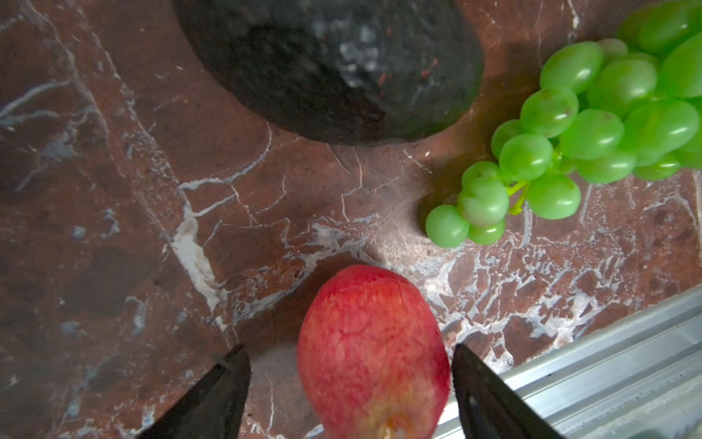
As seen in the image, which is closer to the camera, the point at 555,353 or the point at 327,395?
the point at 327,395

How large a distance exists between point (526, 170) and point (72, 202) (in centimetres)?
17.8

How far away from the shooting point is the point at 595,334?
161 millimetres

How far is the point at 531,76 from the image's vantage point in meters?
0.12

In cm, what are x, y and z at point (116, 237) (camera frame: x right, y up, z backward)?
(-9.5, -0.7, -9.9)

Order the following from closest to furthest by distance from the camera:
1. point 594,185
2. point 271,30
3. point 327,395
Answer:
point 271,30, point 327,395, point 594,185

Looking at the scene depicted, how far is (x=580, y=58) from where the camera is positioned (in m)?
0.10

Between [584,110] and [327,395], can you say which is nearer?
[327,395]

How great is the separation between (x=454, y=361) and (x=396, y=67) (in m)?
0.09

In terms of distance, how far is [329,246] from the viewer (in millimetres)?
117

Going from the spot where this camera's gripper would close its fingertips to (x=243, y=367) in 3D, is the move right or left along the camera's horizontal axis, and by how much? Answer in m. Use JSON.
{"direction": "left", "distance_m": 0.039}

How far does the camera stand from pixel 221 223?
4.18 inches

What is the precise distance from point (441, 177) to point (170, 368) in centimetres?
15.2

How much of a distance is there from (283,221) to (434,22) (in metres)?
0.09

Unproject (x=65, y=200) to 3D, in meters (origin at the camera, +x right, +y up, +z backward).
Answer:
(-0.109, 0.007, -0.094)

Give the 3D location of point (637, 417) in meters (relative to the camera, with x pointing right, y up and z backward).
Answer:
(0.206, -0.133, -0.176)

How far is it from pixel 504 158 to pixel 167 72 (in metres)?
0.14

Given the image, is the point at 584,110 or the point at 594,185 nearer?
the point at 584,110

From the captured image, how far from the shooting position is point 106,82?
0.09 meters

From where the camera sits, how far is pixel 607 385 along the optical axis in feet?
0.56

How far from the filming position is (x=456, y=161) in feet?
0.41

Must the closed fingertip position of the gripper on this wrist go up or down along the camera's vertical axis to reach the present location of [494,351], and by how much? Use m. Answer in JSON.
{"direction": "down", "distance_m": 0.023}

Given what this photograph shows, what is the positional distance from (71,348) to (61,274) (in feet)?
0.10

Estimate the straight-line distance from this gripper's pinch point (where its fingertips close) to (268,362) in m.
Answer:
0.05

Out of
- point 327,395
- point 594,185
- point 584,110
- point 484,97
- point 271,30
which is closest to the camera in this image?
point 271,30

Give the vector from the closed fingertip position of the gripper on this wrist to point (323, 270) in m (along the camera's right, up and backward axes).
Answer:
(-0.012, 0.028, -0.024)

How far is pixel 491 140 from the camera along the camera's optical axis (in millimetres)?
120
